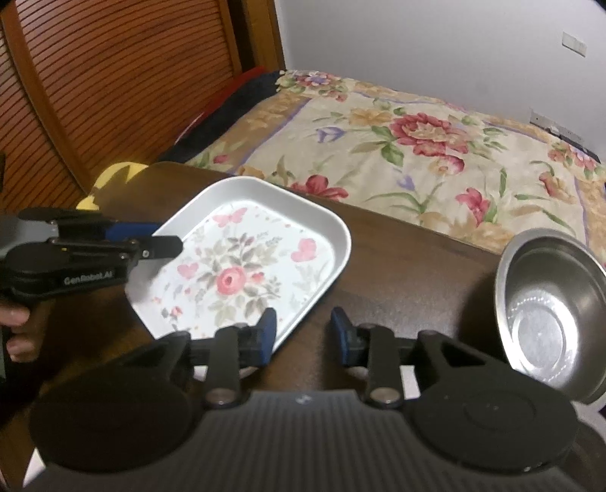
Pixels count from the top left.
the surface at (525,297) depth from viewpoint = 155 mm.
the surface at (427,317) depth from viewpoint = 166 mm.
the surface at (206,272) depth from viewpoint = 189 mm.
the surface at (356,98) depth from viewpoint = 914 mm.
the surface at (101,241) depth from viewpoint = 152 mm.
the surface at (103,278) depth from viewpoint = 145 mm.
